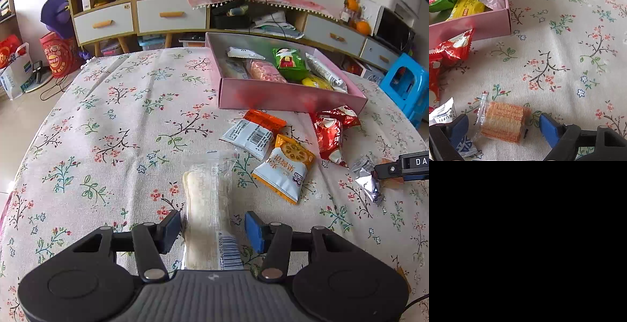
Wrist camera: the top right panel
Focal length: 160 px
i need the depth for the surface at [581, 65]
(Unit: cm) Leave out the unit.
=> 19.2
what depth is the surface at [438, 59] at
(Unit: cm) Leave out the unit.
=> 17.2
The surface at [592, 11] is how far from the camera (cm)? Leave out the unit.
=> 24.1
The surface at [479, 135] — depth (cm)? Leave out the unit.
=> 15.6
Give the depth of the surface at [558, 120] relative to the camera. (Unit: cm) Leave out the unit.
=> 16.3
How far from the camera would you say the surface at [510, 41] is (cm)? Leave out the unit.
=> 21.4
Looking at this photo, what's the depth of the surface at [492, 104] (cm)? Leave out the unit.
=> 13.4
